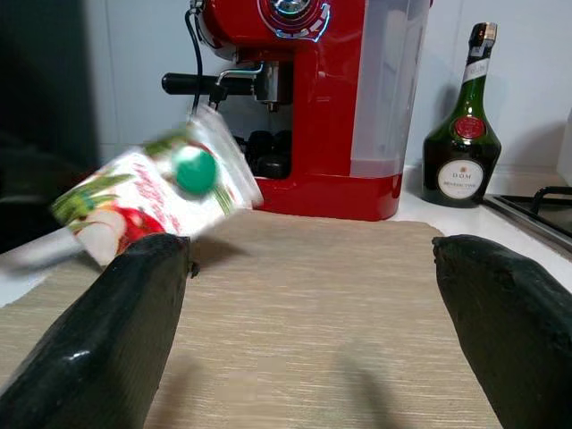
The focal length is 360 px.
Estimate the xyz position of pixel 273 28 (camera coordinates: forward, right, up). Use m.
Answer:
(0.372, -0.010, 0.190)

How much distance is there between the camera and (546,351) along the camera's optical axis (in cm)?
6.1

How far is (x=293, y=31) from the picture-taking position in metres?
0.37

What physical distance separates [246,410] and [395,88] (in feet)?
1.15

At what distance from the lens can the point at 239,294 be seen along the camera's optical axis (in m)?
0.24

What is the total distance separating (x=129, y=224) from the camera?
22.1 centimetres

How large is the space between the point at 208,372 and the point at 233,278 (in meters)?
0.10

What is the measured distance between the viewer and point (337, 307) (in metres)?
0.23

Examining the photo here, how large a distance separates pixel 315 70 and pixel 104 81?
43.7cm

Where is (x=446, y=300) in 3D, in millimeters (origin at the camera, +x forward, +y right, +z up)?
(98, 45, -24)

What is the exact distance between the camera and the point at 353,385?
0.16m

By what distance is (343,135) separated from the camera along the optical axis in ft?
1.30

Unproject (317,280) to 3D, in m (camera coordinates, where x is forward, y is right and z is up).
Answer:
(0.266, 0.026, -0.051)

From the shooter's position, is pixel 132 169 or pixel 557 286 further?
pixel 132 169

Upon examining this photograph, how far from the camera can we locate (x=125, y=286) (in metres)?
0.07

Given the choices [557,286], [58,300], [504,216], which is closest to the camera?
[557,286]

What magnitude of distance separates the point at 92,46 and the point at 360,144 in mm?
513

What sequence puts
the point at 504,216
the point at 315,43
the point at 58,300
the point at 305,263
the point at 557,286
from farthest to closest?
the point at 504,216 > the point at 315,43 > the point at 305,263 > the point at 58,300 > the point at 557,286

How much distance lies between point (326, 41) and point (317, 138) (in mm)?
99

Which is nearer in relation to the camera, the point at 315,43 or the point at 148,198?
the point at 148,198

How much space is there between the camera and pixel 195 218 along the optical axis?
0.23 metres

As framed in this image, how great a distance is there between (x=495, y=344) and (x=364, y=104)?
34.3 cm

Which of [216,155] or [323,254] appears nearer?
[216,155]
